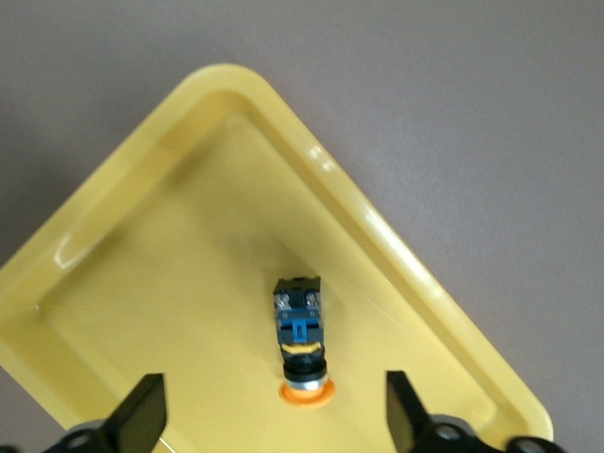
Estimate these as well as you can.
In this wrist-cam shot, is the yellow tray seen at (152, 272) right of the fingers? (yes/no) no
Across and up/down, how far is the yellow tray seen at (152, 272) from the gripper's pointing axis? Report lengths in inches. left 4 in, up 1 in
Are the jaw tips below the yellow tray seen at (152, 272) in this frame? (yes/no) yes
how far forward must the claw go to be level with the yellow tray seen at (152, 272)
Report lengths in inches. approx. 4 in
